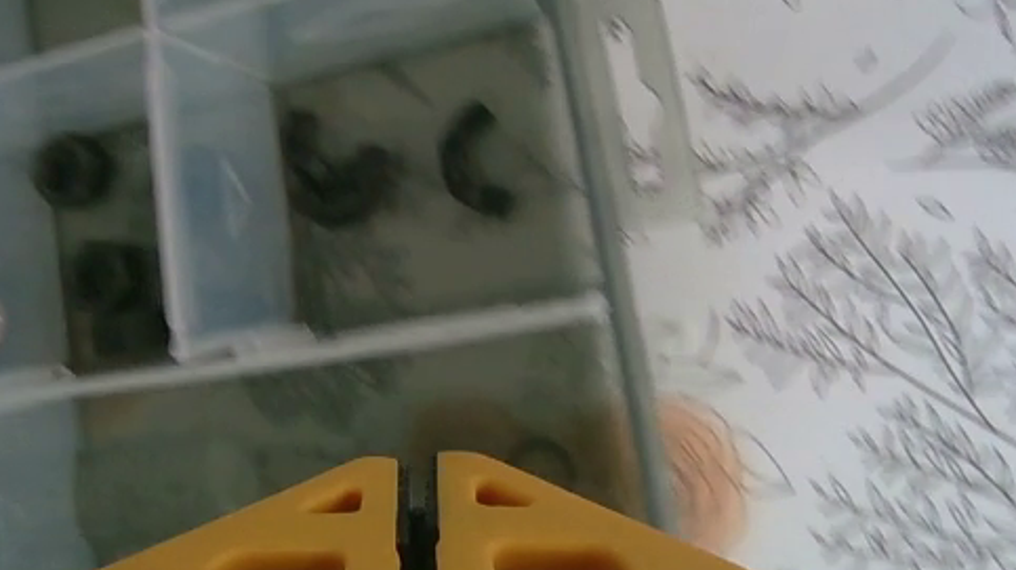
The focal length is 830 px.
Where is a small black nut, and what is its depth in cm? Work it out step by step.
Pixel: (72, 167)
Edge pixels: (32, 171), (114, 171)
Apparent size = 114 − 32 = 82 px
Physical size ≈ 2.1 cm
Depth = focal length × physical size / apparent size = 830 × 2.1 / 82 = 21.3 cm
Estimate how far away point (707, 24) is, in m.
0.185
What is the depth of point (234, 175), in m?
0.181
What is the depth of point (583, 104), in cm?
14.4
